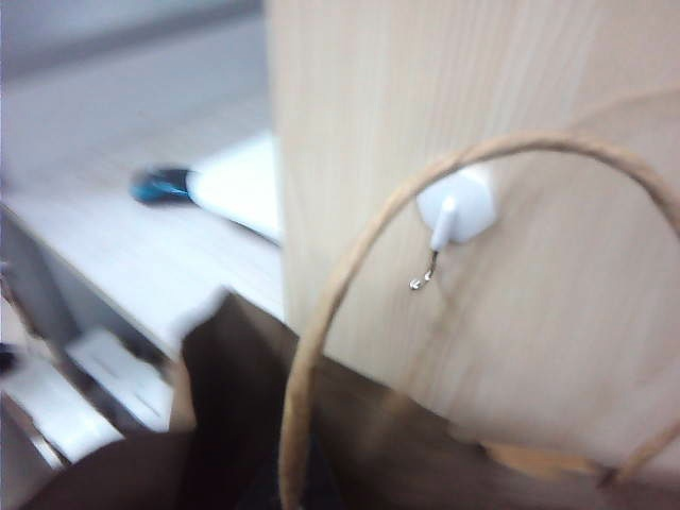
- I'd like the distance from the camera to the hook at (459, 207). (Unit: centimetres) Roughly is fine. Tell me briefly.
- Around 17 cm.
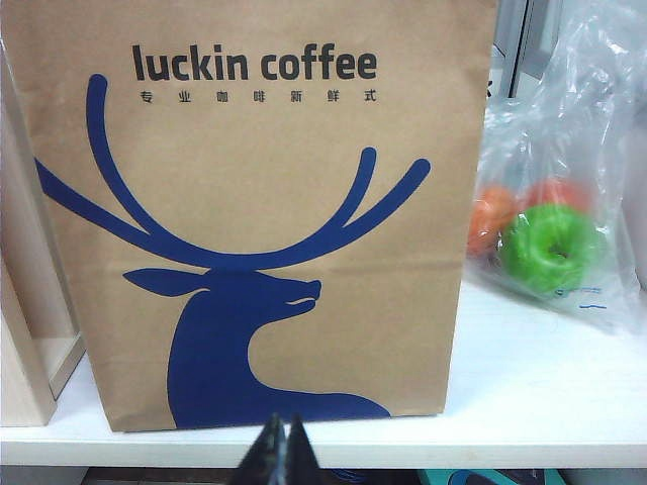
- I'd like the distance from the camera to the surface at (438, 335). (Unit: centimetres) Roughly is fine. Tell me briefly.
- Around 27 cm.
